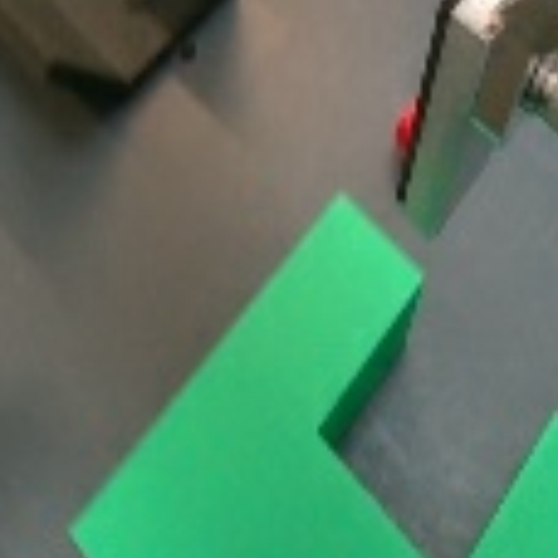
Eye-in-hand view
Input: Find the distance between pixel (379,46) and the camera.
Output: roughly 0.278 metres
Input: Camera distance of pixel (22,521)?
Output: roughly 0.213 metres
Input: depth check: pixel (305,134) vs pixel (134,413), which is farther
Output: pixel (305,134)
Input: Depth estimate for pixel (168,325), please.
Output: roughly 0.235 metres
Input: Could you estimate how far pixel (129,159) is from the camera?
Output: roughly 0.257 metres
Input: How far does the camera sit from pixel (516,217)?
Output: roughly 0.253 metres
Input: how far away is pixel (22,521) from pixel (516,217)
Output: roughly 0.167 metres
